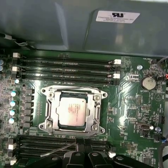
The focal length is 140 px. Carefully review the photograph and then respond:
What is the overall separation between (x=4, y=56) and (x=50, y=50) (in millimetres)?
74

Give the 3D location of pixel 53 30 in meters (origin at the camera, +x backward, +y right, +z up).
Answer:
(-0.149, -0.033, 0.058)

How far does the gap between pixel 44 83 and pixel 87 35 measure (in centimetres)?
10.4

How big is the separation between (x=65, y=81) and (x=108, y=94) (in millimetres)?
70

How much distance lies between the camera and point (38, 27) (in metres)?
0.143

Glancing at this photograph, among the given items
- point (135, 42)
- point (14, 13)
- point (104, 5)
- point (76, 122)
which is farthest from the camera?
point (76, 122)

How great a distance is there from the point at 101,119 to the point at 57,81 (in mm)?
91

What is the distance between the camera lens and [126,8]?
0.096 meters

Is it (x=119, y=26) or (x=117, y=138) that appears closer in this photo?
(x=119, y=26)

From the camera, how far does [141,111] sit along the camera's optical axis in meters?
0.222

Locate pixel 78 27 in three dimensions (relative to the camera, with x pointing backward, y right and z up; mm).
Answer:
(-132, -5, 53)

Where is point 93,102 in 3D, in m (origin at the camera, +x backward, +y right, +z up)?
(-0.210, 0.015, -0.027)

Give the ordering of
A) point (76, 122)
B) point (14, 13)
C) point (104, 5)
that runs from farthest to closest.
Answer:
1. point (76, 122)
2. point (14, 13)
3. point (104, 5)

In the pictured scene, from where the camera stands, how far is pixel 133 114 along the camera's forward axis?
0.221 m

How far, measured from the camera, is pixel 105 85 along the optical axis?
21.9 cm

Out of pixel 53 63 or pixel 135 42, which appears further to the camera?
pixel 53 63

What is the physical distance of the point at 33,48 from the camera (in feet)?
0.695

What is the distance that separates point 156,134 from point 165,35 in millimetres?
155

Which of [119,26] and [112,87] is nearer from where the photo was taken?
[119,26]

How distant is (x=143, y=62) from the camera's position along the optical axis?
22.3 centimetres

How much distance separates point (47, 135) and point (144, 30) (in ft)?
0.621

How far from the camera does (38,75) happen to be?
21.0 cm

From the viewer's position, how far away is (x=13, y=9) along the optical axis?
0.108 metres
